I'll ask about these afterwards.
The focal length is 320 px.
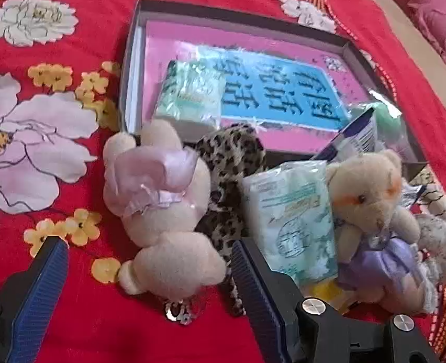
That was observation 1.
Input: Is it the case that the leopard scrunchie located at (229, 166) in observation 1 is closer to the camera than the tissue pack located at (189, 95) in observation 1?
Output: yes
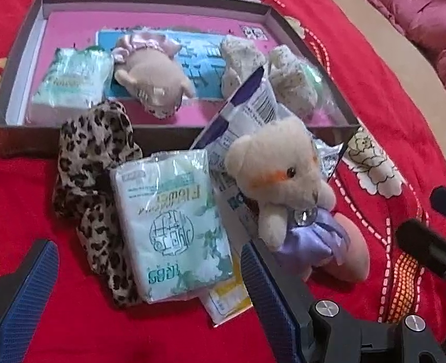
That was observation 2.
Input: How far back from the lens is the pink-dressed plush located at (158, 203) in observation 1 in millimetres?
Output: approximately 180 mm
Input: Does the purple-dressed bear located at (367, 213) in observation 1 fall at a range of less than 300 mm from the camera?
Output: yes
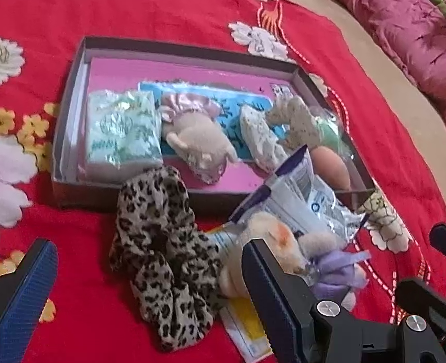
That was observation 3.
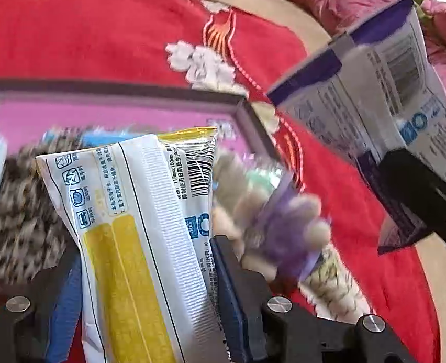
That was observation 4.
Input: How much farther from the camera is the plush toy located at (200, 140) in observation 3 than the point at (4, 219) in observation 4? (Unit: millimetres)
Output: 100 mm
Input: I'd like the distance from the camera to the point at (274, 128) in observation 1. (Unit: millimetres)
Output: approximately 297 mm
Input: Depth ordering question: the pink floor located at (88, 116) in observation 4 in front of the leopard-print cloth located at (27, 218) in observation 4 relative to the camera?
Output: no
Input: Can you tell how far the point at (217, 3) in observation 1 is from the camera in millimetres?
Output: approximately 419 mm
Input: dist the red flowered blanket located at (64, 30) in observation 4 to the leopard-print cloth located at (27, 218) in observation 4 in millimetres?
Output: approximately 336 mm
